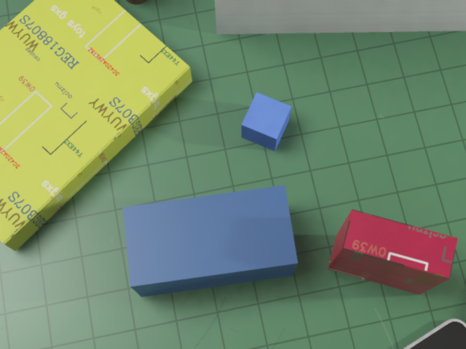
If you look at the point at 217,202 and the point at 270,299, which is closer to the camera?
the point at 217,202

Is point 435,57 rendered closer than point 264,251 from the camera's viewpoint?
No

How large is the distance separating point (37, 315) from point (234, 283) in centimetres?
15.2

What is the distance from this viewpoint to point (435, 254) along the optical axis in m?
0.477

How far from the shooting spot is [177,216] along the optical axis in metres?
0.514

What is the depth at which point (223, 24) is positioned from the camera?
602 mm

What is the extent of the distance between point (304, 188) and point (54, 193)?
19.4cm

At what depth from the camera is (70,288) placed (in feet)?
1.831

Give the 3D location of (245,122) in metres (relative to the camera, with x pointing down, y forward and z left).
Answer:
(-0.040, 0.564, -0.009)

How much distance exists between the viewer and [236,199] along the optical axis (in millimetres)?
517

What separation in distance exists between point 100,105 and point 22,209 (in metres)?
0.100

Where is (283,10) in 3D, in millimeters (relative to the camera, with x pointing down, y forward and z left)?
(-131, 581, -40)

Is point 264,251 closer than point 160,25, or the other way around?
point 264,251

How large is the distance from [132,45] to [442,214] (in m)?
0.280

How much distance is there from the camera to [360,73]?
60.7 cm

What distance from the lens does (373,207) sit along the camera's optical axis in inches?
22.58

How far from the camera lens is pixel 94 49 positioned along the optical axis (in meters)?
0.584
